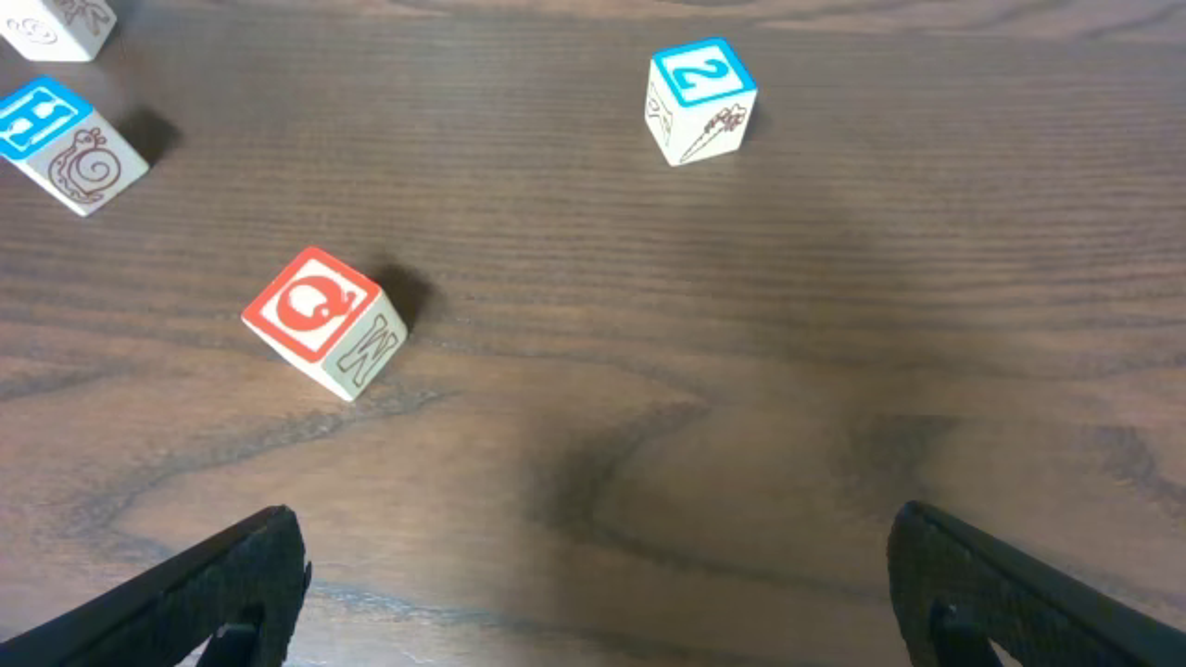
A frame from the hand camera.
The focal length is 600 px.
1. What distance is there between the cube at pixel (63, 145) and the block at pixel (323, 315)? Use cm.
12 centimetres
2. Need depth of the cube at pixel (63, 145) from the camera. Use cm.
20 centimetres
3. Hey, how wide's the block at pixel (323, 315)? Use cm.
4 centimetres
